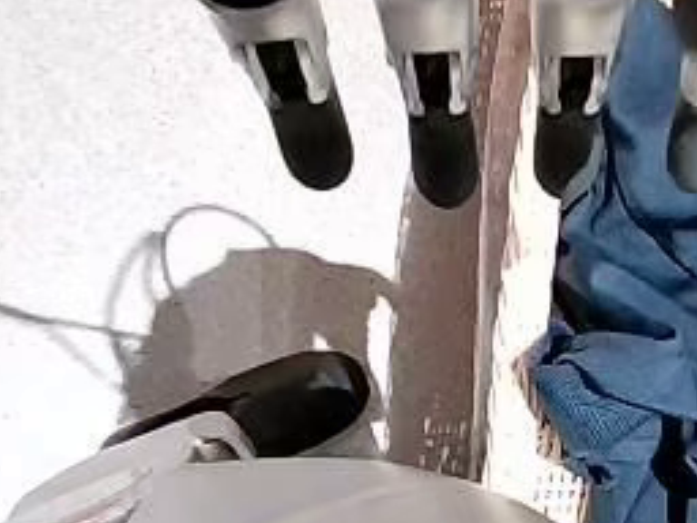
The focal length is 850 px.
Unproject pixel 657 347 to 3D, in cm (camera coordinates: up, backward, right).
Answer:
(-3.3, -32.3, 12.1)

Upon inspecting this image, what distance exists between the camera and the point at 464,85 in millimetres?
158

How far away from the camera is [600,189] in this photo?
33.8cm

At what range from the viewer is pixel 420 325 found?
0.616m

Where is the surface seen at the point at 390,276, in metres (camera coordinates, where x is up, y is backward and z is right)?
(-0.012, -0.664, 0.033)

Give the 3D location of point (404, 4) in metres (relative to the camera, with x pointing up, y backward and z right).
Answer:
(0.040, -0.144, 0.009)

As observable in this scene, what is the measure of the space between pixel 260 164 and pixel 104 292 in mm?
145

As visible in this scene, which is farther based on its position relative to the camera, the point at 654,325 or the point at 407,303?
the point at 407,303

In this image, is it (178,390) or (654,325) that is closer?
(654,325)

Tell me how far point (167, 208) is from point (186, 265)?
1.66 inches

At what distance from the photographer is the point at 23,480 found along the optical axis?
0.621 meters

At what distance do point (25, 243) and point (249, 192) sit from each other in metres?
0.158

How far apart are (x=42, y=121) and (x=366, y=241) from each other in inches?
9.34

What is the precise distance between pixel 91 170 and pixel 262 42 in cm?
53.8

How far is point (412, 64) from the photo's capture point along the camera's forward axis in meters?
0.153

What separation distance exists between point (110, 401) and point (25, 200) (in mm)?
150

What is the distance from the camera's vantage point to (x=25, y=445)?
0.625m

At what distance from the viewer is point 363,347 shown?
652 mm

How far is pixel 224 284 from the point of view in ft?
2.122

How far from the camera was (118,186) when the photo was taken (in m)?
0.650
